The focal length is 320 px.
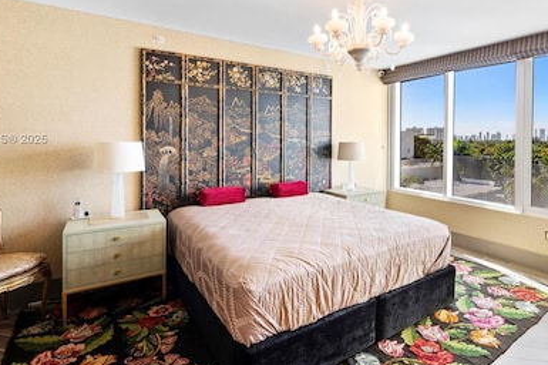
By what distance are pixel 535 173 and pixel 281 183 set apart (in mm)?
3125

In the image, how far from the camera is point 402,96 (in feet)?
16.6

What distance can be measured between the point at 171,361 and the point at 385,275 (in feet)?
5.00

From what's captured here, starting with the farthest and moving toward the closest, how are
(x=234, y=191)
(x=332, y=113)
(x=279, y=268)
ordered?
(x=332, y=113) > (x=234, y=191) > (x=279, y=268)

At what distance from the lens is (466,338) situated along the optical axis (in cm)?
238

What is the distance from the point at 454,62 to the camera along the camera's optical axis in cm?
387

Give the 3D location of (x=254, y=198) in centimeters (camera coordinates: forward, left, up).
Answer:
(411, 18, -16)

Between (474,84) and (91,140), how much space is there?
4.60 meters

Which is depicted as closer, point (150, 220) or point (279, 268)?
point (279, 268)

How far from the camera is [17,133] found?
3096 millimetres

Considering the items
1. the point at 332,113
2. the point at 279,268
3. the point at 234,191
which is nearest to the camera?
the point at 279,268

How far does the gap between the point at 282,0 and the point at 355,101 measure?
2573 millimetres

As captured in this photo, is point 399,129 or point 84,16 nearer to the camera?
point 84,16

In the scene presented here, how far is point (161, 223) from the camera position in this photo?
3.15m

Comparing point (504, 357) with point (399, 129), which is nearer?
point (504, 357)

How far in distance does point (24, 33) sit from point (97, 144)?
1.13m

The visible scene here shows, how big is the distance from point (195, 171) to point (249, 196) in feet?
2.46

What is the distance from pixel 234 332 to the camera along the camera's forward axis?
6.41 ft

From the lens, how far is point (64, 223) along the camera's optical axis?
336 centimetres

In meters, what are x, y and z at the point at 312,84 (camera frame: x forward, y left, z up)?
(4.37, -0.59, 1.41)

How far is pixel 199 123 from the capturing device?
12.3ft

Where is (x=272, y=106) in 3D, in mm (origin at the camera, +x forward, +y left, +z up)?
(4173, -32, 1033)

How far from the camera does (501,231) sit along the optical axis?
12.1 feet
